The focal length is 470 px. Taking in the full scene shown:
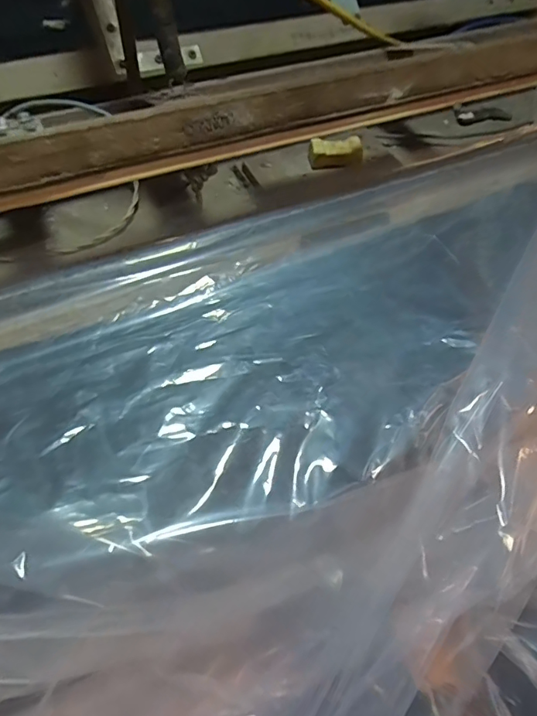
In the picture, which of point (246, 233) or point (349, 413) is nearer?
point (349, 413)

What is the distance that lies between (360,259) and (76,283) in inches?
9.03

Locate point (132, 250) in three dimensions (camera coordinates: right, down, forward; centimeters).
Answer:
(-10.6, -8.4, 36.6)

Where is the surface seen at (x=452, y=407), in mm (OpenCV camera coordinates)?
(128, 34, 325)

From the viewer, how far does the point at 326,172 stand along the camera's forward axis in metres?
0.44

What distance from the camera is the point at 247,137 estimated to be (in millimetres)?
332

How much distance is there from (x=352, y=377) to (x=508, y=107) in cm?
42.0

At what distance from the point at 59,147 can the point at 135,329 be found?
12.5 cm

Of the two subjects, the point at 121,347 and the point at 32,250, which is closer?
the point at 121,347

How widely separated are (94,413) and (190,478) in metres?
0.08

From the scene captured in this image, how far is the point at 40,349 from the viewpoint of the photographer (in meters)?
0.33

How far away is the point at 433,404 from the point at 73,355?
0.26m

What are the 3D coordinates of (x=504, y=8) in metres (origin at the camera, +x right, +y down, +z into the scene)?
(0.292, -0.433, 0.578)

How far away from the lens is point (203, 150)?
0.32m

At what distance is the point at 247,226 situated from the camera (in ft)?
1.27

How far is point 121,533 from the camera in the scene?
26.5 centimetres

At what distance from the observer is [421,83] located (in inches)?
14.51

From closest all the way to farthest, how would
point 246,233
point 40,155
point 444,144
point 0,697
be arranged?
point 0,697 < point 40,155 < point 246,233 < point 444,144

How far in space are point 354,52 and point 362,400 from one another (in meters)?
0.38

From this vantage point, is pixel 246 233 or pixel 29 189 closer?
pixel 29 189

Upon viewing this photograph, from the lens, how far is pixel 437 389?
0.33 metres

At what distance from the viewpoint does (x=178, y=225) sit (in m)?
0.41

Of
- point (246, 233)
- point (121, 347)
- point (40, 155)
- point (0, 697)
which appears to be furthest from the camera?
point (246, 233)
